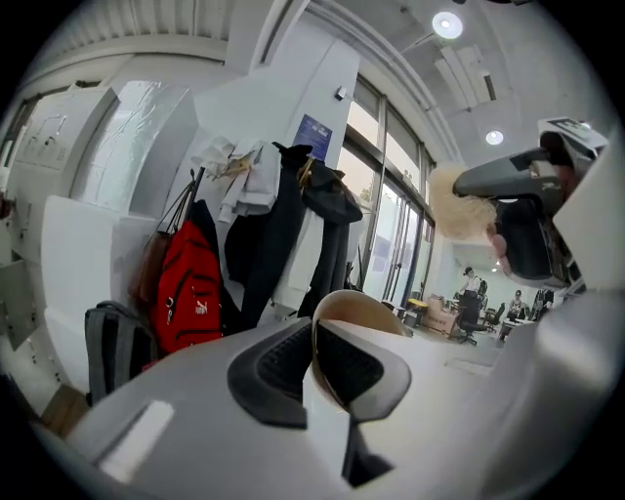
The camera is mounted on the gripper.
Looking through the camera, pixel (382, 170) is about 202.1 cm away.
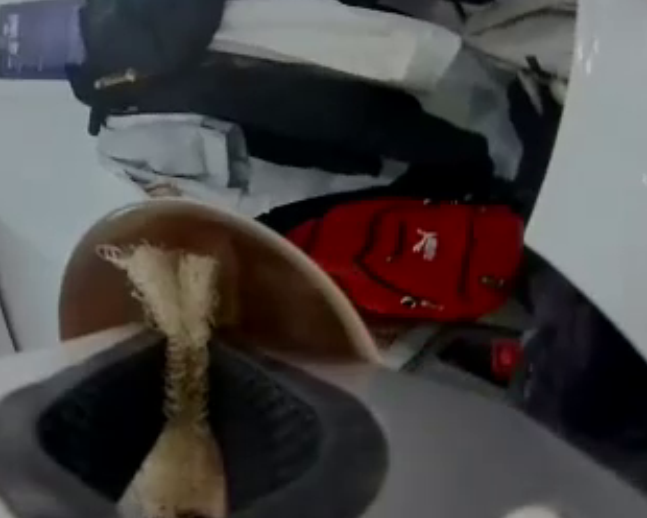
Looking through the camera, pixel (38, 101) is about 72.3 cm away.
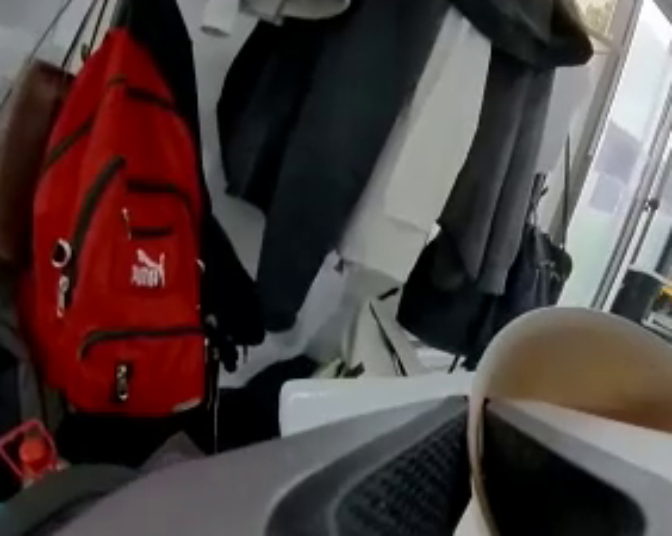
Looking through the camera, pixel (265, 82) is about 67.5 cm away.
